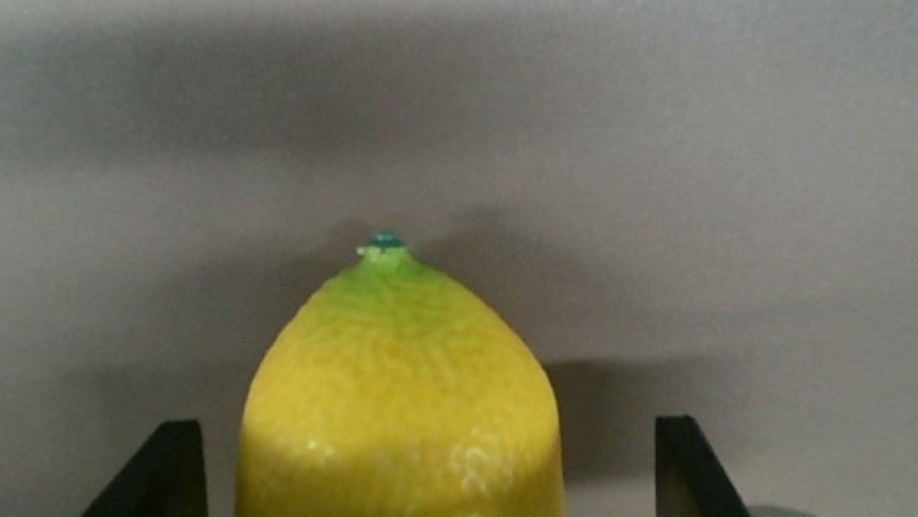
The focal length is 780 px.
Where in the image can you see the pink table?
Not found

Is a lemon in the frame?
Yes

